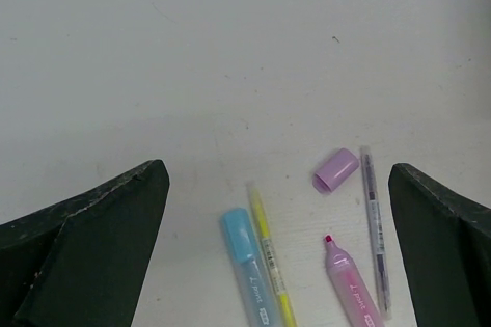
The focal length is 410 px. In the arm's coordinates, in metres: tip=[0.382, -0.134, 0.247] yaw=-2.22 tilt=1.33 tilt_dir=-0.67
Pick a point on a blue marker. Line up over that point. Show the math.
Blue marker: pixel (258, 297)
Going straight down, the gripper lands at: (259, 255)
Offset right in the image ≈ 0.001 m
Offset up in the image ≈ -0.033 m
Image right, in the arm's axes = (cos(yaw), sin(yaw)) = (cos(-2.22), sin(-2.22)) = (-0.605, -0.797)
Image up, in the arm's axes = (-sin(yaw), cos(yaw)) = (0.797, -0.605)
Move = offset right * image right + offset up * image up = 0.001 * (-0.605, -0.797) + (-0.033) * (0.797, -0.605) = (-0.027, 0.019) m
New position = tip + move = (0.382, -0.134) + (-0.027, 0.019) = (0.355, -0.115) m
Length of the move = sqrt((-0.027)^2 + 0.019^2) = 0.033 m
Already lined up (within 0.02 m)? 0.033 >= 0.02, so no
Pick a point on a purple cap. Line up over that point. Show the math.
Purple cap: pixel (338, 167)
Going straight down, the gripper lands at: (259, 255)
Offset right in the image ≈ 0.069 m
Offset up in the image ≈ 0.078 m
Image right, in the arm's axes = (cos(yaw), sin(yaw)) = (cos(-2.22), sin(-2.22)) = (-0.605, -0.797)
Image up, in the arm's axes = (-sin(yaw), cos(yaw)) = (0.797, -0.605)
Move = offset right * image right + offset up * image up = 0.069 * (-0.605, -0.797) + 0.078 * (0.797, -0.605) = (0.020, -0.102) m
New position = tip + move = (0.382, -0.134) + (0.020, -0.102) = (0.402, -0.236) m
Length of the move = sqrt(0.020^2 + (-0.102)^2) = 0.104 m
Already lined up (within 0.02 m)? 0.104 >= 0.02, so no
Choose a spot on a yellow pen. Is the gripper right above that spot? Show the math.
Yellow pen: pixel (255, 201)
Going straight down, the gripper lands at: (259, 255)
Offset right in the image ≈ -0.005 m
Offset up in the image ≈ 0.048 m
Image right, in the arm's axes = (cos(yaw), sin(yaw)) = (cos(-2.22), sin(-2.22)) = (-0.605, -0.797)
Image up, in the arm's axes = (-sin(yaw), cos(yaw)) = (0.797, -0.605)
Move = offset right * image right + offset up * image up = -0.005 * (-0.605, -0.797) + 0.048 * (0.797, -0.605) = (0.041, -0.025) m
New position = tip + move = (0.382, -0.134) + (0.041, -0.025) = (0.423, -0.159) m
Length of the move = sqrt(0.041^2 + (-0.025)^2) = 0.048 m
Lined up (within 0.02 m)? 0.048 >= 0.02, so no
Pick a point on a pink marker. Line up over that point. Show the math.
Pink marker: pixel (364, 318)
Going straight down, the gripper lands at: (259, 255)
Offset right in the image ≈ 0.088 m
Offset up in the image ≈ -0.048 m
Image right, in the arm's axes = (cos(yaw), sin(yaw)) = (cos(-2.22), sin(-2.22)) = (-0.605, -0.797)
Image up, in the arm's axes = (-sin(yaw), cos(yaw)) = (0.797, -0.605)
Move = offset right * image right + offset up * image up = 0.088 * (-0.605, -0.797) + (-0.048) * (0.797, -0.605) = (-0.091, -0.041) m
New position = tip + move = (0.382, -0.134) + (-0.091, -0.041) = (0.291, -0.175) m
Length of the move = sqrt((-0.091)^2 + (-0.041)^2) = 0.100 m
Already lined up (within 0.02 m)? 0.100 >= 0.02, so no
